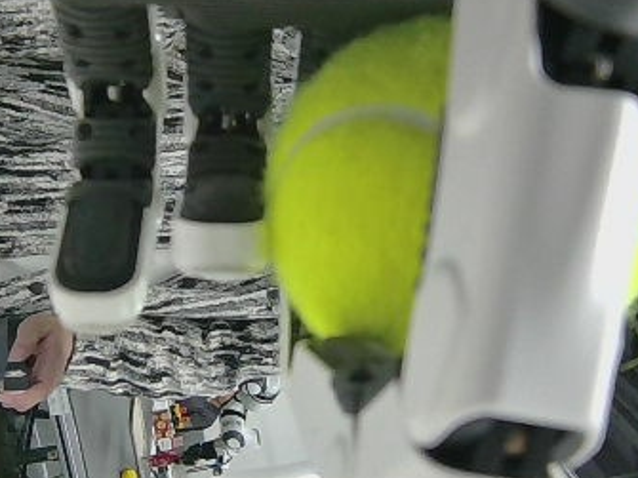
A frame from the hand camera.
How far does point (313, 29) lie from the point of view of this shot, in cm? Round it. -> 12 centimeters
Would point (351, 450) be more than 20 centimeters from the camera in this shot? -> No
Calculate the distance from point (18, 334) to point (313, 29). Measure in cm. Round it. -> 91 centimeters
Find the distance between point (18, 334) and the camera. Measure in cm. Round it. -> 95 centimeters
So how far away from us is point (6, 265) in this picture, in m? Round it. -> 1.06 meters
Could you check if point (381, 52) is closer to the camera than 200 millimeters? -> Yes
